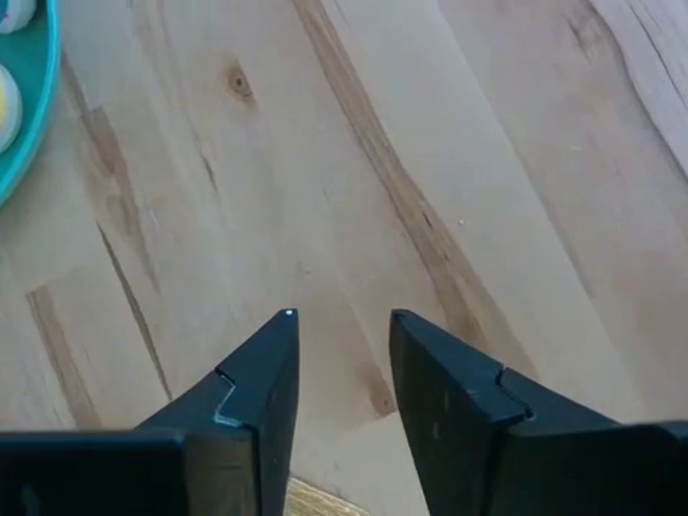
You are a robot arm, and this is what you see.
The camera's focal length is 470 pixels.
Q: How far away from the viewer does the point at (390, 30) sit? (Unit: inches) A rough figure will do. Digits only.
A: 8
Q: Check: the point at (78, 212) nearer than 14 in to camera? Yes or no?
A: yes
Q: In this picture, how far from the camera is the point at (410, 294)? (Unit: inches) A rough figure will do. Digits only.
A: 8
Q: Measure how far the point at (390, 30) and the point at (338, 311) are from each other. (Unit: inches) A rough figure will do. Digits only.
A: 5
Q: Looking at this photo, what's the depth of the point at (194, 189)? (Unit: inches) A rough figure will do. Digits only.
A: 8
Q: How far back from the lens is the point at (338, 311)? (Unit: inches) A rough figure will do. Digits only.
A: 8
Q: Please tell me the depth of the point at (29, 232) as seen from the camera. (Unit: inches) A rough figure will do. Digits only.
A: 8
